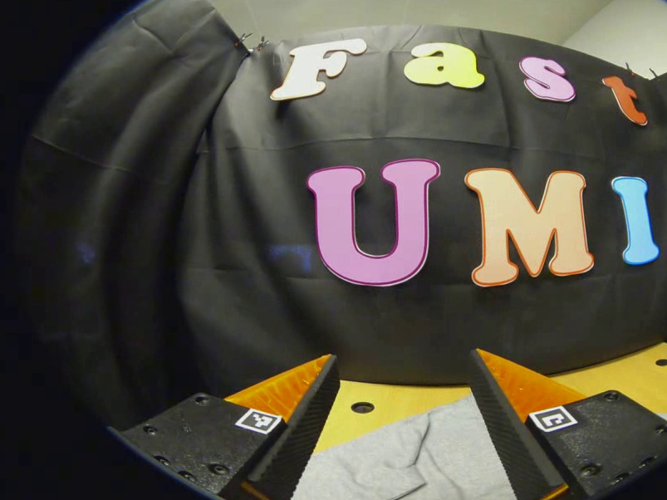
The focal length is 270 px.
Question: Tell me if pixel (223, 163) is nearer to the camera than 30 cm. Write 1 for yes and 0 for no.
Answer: 0

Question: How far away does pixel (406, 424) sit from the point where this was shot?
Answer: ~41.2 cm

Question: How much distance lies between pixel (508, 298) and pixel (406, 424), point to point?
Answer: ~39.7 cm

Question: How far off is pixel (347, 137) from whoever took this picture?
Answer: ~63.4 cm

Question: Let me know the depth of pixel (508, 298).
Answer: ~50.9 cm

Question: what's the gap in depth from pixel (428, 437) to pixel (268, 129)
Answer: ~33.2 cm

